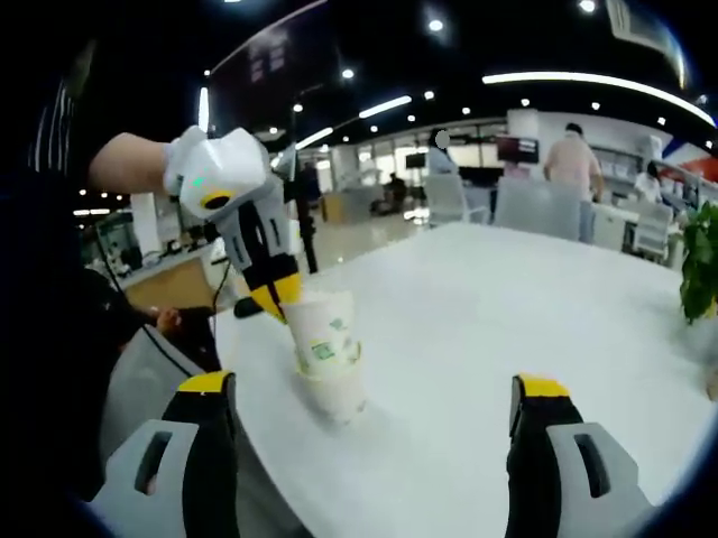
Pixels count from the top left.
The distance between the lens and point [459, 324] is 16.1 inches.
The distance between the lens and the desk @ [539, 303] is 16.5 inches.
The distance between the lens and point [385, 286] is 23.3 inches.
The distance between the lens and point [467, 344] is 13.9 inches.
